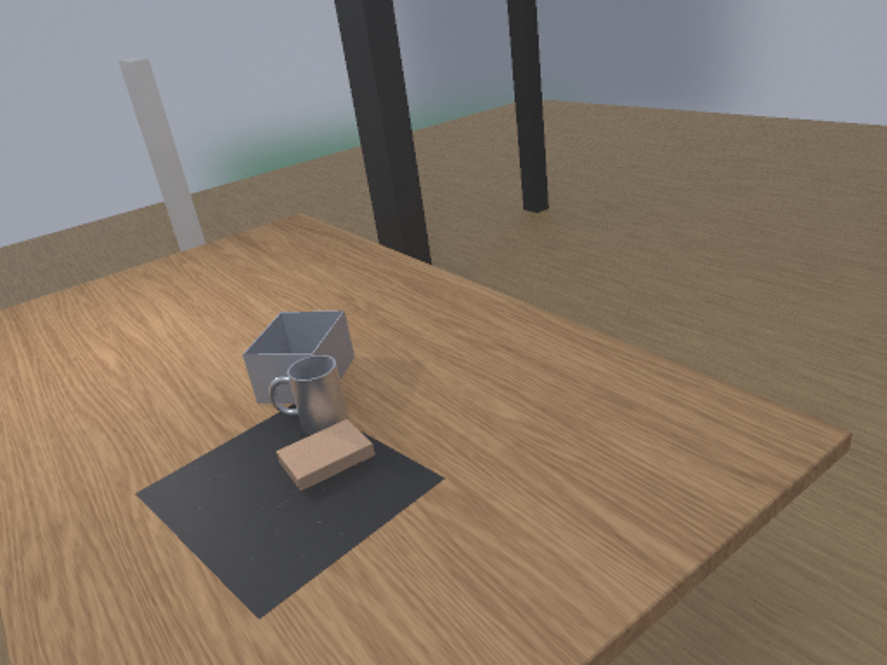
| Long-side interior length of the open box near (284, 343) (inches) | 5.3 |
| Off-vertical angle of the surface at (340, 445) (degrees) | 89 |
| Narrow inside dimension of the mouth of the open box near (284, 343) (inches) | 4.3 |
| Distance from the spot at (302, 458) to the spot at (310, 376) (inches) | 5.5 |
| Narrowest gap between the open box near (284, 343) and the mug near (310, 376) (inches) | 0.7 |
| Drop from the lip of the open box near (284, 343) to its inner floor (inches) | 3.3 |
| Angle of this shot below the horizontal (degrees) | 28 |
